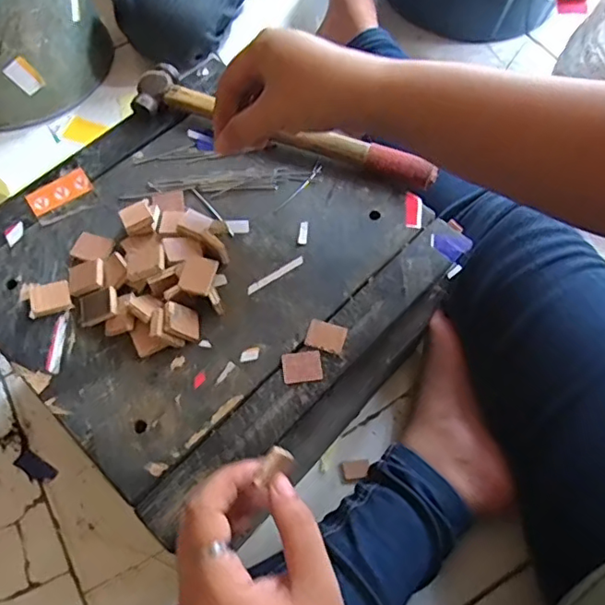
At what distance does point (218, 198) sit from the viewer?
413 mm

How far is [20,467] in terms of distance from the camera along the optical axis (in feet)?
1.74

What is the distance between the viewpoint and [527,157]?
0.30m

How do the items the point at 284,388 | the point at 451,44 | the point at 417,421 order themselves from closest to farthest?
the point at 284,388
the point at 417,421
the point at 451,44

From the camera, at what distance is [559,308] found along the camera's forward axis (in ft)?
1.44

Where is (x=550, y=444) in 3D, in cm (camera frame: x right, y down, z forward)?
(19.1, 10.9, 42.8)

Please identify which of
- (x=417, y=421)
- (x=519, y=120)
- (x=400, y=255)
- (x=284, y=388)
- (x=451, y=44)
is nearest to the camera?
(x=519, y=120)

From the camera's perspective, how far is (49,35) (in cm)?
65.2

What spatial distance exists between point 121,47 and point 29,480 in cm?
59.8

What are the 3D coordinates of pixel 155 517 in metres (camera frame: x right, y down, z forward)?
(-0.082, 0.121, 0.312)

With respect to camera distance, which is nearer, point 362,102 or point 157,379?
point 362,102

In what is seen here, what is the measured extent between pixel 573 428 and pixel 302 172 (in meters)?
0.28

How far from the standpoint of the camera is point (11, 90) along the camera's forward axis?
0.68 m

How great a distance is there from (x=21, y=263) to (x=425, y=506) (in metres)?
0.36

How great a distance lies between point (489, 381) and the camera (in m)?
0.48

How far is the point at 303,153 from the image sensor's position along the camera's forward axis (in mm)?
428

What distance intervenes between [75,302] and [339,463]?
28.7 cm

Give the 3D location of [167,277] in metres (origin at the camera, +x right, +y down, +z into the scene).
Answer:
(-0.087, -0.016, 0.359)

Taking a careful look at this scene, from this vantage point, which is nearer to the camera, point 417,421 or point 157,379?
point 157,379

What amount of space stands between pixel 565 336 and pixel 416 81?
24.2 centimetres

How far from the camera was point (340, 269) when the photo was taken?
0.39 meters

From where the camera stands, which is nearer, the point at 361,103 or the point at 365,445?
the point at 361,103

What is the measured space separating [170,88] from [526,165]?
27.9 cm
